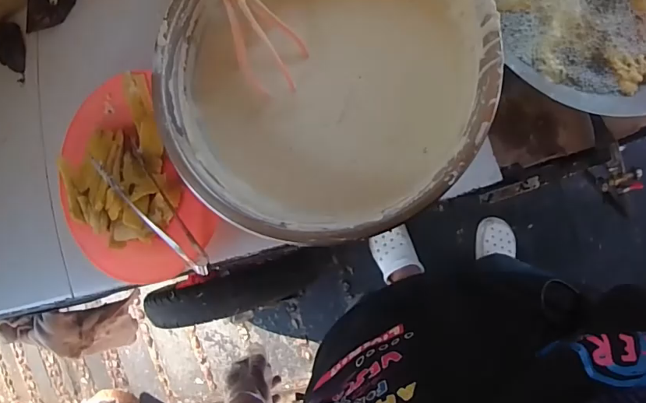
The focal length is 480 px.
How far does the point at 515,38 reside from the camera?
569mm

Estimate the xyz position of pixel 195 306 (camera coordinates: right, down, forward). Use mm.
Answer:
(-293, 232, 1027)

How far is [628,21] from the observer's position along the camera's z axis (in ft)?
1.770

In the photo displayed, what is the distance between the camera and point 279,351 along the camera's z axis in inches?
60.19

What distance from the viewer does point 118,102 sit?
49.2cm

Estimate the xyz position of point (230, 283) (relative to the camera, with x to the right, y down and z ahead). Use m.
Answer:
(-0.223, 0.190, 1.101)

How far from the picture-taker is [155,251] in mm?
498

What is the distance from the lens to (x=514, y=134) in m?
0.753

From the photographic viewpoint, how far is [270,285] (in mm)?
1197

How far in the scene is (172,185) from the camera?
0.496 metres

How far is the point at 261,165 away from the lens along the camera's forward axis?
17.62 inches

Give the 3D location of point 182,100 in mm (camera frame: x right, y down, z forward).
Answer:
(-131, -85, 415)
